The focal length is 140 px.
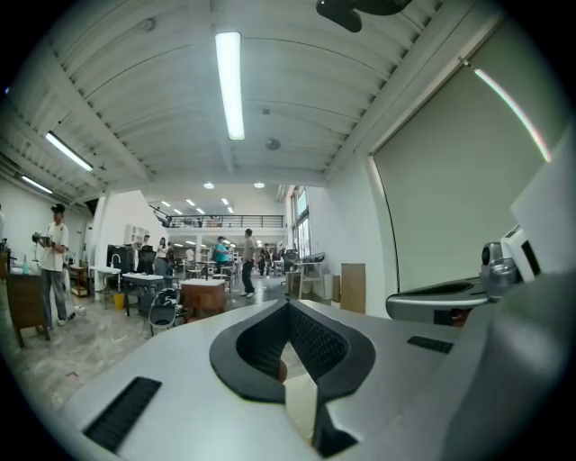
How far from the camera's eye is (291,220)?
4.832m

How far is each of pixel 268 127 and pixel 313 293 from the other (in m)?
3.272

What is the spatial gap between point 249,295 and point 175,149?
3.191m

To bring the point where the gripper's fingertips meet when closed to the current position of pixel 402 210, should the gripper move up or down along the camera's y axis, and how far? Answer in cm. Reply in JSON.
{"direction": "up", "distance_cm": 29.8}

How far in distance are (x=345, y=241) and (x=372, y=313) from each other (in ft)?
3.820

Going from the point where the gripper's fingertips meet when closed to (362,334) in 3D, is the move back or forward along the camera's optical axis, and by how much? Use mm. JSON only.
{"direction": "back", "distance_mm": 54}

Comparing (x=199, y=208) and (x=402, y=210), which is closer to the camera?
(x=402, y=210)

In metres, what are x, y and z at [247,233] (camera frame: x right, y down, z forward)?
(-0.868, 0.059, 3.025)

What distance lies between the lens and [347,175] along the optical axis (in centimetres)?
203.0

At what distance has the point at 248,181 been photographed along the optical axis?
2.429m

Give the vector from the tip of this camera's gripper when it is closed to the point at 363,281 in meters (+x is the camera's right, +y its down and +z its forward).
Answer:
(1.049, 0.641, 1.567)

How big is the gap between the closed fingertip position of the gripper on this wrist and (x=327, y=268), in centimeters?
293.1

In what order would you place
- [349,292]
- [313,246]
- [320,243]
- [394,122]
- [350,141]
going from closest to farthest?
[394,122] < [350,141] < [349,292] < [320,243] < [313,246]

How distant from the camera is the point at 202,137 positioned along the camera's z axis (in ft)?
5.191

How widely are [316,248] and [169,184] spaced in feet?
11.815

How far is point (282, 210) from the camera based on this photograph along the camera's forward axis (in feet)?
16.007

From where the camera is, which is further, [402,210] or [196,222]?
[196,222]

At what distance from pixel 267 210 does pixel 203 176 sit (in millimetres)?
2709

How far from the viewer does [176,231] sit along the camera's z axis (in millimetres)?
3814

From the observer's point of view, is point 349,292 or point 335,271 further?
point 335,271

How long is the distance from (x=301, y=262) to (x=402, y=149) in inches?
90.80

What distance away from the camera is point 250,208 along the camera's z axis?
15.329ft

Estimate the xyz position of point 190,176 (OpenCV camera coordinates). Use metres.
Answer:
(-1.849, -1.063, 2.215)

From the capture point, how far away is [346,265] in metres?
2.089

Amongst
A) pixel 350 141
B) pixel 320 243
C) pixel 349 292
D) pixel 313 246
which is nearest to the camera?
pixel 350 141

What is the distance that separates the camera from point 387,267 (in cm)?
135.5

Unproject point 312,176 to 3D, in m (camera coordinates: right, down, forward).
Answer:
(0.537, -1.105, 2.648)
